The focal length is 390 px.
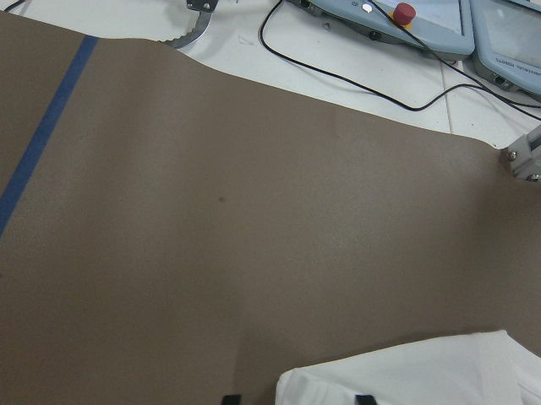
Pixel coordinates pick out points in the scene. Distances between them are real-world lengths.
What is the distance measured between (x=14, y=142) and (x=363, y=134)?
25.3cm

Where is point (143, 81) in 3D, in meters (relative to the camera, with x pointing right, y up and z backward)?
(-0.096, 0.093, -0.296)

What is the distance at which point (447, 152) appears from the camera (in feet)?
1.132

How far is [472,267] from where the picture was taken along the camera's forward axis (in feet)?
0.965

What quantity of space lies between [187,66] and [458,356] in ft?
0.949

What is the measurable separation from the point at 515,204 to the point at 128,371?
0.326m

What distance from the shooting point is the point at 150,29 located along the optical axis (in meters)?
0.469

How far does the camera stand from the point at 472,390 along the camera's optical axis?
24.9cm

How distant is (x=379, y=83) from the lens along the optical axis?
52.9 centimetres

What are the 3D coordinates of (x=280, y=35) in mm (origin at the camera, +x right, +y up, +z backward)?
(12, 227, -524)

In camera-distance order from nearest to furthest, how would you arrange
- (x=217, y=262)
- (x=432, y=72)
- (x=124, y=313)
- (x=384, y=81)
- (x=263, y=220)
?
(x=124, y=313), (x=217, y=262), (x=263, y=220), (x=384, y=81), (x=432, y=72)

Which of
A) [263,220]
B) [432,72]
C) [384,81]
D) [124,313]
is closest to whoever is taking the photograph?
[124,313]

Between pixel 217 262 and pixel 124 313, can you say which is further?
pixel 217 262

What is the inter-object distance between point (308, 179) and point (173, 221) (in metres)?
0.104

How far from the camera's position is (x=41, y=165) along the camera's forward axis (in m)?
0.245

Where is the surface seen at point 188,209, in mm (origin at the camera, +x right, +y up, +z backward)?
(-54, -3, -257)

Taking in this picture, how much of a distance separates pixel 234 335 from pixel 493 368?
17.5cm

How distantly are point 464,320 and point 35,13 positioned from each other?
1.704 feet

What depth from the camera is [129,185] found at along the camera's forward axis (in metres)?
0.254

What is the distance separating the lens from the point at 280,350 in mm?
230

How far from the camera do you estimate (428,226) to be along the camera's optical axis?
0.990 ft

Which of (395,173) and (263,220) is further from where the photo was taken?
(395,173)
